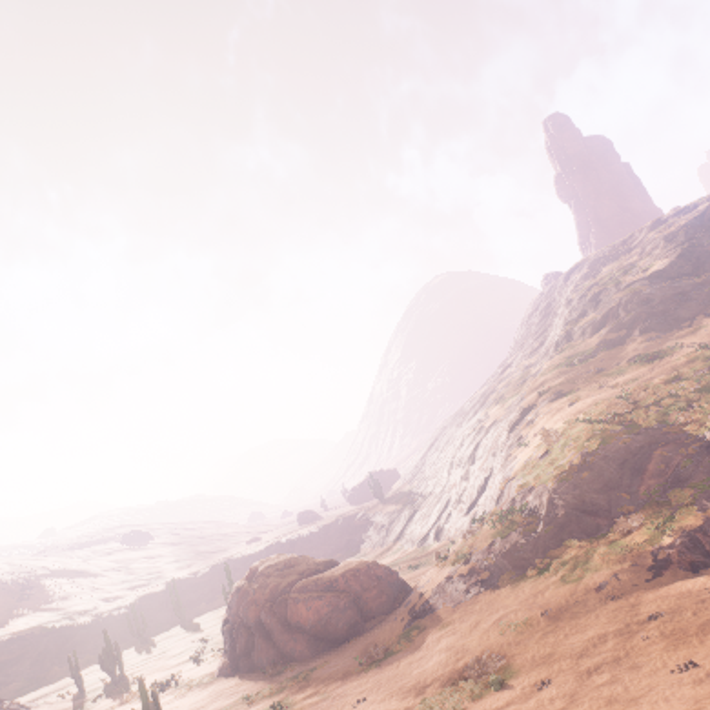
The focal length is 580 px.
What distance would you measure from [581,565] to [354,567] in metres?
11.9

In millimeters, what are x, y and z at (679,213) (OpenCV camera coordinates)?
(39133, -16846, 70519)

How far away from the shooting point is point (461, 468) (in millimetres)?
53041

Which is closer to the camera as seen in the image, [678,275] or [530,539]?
[530,539]

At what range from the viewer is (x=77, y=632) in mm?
61625

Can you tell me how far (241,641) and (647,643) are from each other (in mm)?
21600

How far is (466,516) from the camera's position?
4813 centimetres

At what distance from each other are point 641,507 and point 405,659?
12.1m

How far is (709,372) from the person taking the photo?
34.4 m

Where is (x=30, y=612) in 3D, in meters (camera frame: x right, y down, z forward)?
(-38.37, 30.55, 68.27)

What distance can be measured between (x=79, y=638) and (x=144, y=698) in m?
47.3

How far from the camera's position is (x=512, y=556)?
86.7 ft

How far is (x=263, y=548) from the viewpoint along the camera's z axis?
74.5 metres

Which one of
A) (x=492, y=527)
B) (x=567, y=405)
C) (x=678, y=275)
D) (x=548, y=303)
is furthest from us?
(x=548, y=303)

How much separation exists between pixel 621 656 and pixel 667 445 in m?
14.3

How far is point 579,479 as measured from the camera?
2831 cm

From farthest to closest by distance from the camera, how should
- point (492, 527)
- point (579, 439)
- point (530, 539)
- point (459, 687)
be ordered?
1. point (579, 439)
2. point (492, 527)
3. point (530, 539)
4. point (459, 687)

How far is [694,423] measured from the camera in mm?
29004

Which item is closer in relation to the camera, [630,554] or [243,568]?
[630,554]

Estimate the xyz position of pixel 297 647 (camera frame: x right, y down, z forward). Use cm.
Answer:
(-292, 1492, 2945)

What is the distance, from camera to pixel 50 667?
58.0 meters

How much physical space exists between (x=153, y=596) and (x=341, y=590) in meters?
48.5

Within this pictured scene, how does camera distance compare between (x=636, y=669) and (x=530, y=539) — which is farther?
(x=530, y=539)
